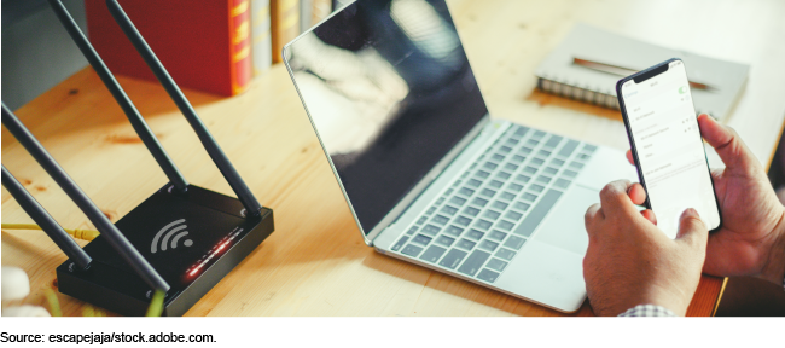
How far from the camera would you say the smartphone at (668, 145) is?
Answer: 77.4 cm
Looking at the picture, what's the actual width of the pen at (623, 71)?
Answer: 0.8 cm
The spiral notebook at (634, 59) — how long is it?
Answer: 22.1 cm
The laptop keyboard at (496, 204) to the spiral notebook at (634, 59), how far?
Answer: 33.8 cm
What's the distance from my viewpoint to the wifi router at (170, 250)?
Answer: 73.1 cm
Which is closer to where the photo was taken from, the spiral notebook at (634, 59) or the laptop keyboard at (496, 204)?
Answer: the laptop keyboard
